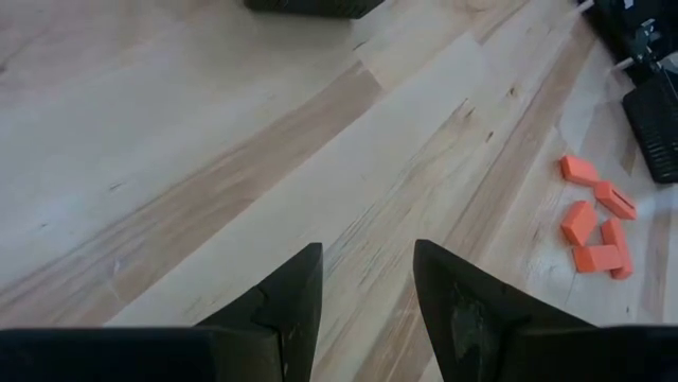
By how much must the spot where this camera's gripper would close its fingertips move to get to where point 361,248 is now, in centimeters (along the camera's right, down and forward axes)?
(0.1, 1.2, 8.5)

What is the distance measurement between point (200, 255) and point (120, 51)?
104mm

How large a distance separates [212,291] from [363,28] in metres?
0.21

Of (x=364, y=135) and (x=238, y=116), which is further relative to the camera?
(x=364, y=135)

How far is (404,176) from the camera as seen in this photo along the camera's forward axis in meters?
0.23

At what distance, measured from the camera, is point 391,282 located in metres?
0.20

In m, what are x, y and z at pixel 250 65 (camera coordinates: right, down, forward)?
(-0.052, -0.073, 0.194)

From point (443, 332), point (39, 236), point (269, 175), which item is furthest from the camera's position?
point (269, 175)

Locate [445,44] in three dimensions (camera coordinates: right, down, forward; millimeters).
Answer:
(91, -132, 299)

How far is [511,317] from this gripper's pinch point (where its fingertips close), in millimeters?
53

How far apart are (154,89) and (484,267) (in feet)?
0.75

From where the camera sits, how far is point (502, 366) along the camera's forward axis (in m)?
0.06

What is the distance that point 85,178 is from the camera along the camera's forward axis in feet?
0.46

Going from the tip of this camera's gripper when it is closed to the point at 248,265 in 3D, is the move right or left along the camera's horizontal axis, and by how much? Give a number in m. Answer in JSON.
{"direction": "left", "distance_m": 0.054}

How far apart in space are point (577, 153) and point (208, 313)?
1.284 ft

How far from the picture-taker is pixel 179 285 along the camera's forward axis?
14.4cm

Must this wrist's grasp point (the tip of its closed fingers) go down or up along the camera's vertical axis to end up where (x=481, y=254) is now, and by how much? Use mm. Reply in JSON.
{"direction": "down", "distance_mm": 23}

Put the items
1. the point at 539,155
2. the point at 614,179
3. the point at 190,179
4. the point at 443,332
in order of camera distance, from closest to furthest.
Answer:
1. the point at 443,332
2. the point at 190,179
3. the point at 539,155
4. the point at 614,179

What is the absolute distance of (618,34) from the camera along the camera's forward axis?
1.639ft

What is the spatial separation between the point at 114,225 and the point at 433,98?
22.8 cm

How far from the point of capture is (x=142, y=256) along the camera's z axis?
0.14 meters

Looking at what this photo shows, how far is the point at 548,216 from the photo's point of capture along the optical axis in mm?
301

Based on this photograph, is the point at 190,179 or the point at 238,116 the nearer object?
the point at 190,179

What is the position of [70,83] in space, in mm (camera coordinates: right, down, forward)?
(-117, -48, 147)

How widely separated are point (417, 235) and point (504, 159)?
0.13 m

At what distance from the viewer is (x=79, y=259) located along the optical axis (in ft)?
0.43

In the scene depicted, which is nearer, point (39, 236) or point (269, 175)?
point (39, 236)
